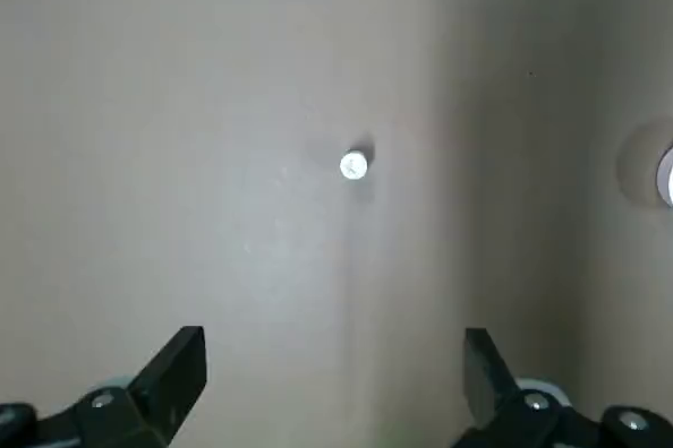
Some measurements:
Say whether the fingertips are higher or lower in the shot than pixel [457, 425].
higher
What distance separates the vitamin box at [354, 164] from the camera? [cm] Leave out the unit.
54.9
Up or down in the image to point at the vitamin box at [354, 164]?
up
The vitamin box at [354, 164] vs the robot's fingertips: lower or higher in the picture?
higher
